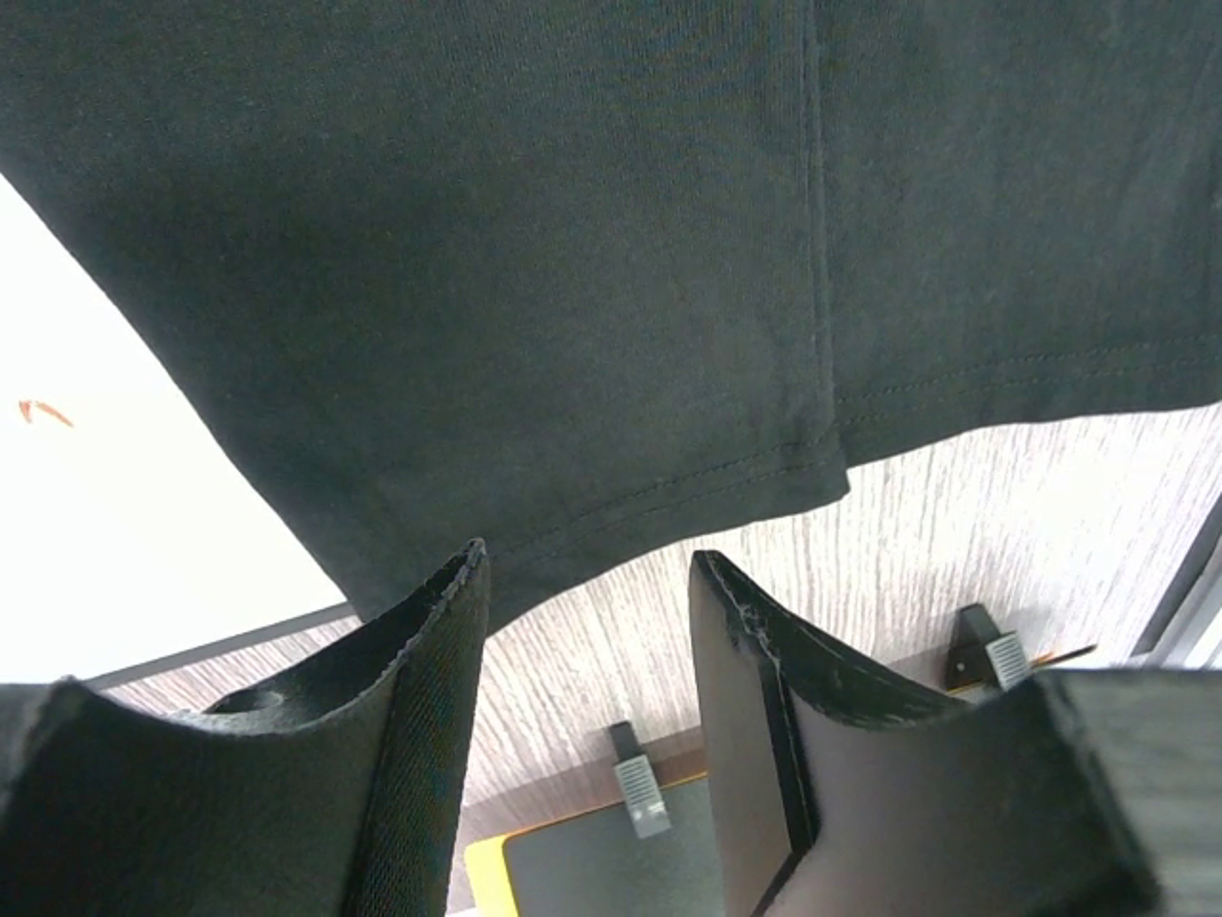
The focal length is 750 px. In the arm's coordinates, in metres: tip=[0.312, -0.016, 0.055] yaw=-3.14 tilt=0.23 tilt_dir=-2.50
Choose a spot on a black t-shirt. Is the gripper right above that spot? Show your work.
Black t-shirt: at (575, 232)
Where the gripper would land: (564, 424)
Gap right in the picture ~ 0.004 m
Gap up in the picture ~ 0.047 m
Picture right, in the arm's axes = (cos(yaw), sin(yaw)) = (cos(-3.14), sin(-3.14)) = (-1.000, -0.002)
Picture up, in the arm's axes = (-sin(yaw), cos(yaw)) = (0.002, -1.000)
Move = gap right * picture right + gap up * picture up = 0.004 * (-1.000, -0.002) + 0.047 * (0.002, -1.000) = (-0.004, -0.047) m
Target = tip + move = (0.312, -0.016) + (-0.004, -0.047) = (0.308, -0.063) m
Distance to move = sqrt((-0.004)**2 + (-0.047)**2) = 0.047 m
Lined up (within 0.02 m)? 0.047 >= 0.02, so no
